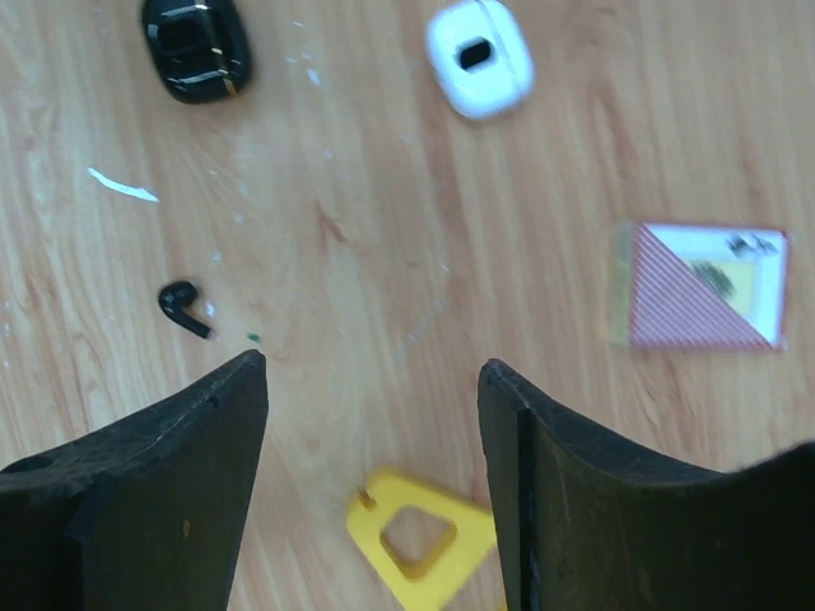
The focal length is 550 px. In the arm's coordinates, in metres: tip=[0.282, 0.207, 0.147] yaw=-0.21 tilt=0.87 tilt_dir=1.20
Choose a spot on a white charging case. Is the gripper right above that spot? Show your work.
White charging case: pixel (475, 43)
Going straight down, the gripper lands at: (335, 331)
Offset right in the image ≈ 0.065 m
Offset up in the image ≈ 0.138 m
Image right, in the arm's axes = (cos(yaw), sin(yaw)) = (cos(-0.21), sin(-0.21)) = (0.978, -0.208)
Image up, in the arm's axes = (-sin(yaw), cos(yaw)) = (0.208, 0.978)
Move = offset right · image right + offset up · image up = 0.065 · (0.978, -0.208) + 0.138 · (0.208, 0.978) = (0.092, 0.121) m
New position = tip + move = (0.282, 0.207) + (0.092, 0.121) = (0.374, 0.328) m
Distance to move = √(0.092² + 0.121²) = 0.152 m
Lined up (within 0.02 m)? 0.152 ≥ 0.02, so no
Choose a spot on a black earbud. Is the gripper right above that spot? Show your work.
Black earbud: pixel (178, 293)
Going straight down, the gripper lands at: (335, 331)
Offset right in the image ≈ -0.075 m
Offset up in the image ≈ 0.020 m
Image right, in the arm's axes = (cos(yaw), sin(yaw)) = (cos(-0.21), sin(-0.21)) = (0.978, -0.208)
Image up, in the arm's axes = (-sin(yaw), cos(yaw)) = (0.208, 0.978)
Move = offset right · image right + offset up · image up = -0.075 · (0.978, -0.208) + 0.020 · (0.208, 0.978) = (-0.069, 0.035) m
New position = tip + move = (0.282, 0.207) + (-0.069, 0.035) = (0.213, 0.242) m
Distance to move = √((-0.069)² + 0.035²) = 0.077 m
Lined up (within 0.02 m)? 0.077 ≥ 0.02, so no
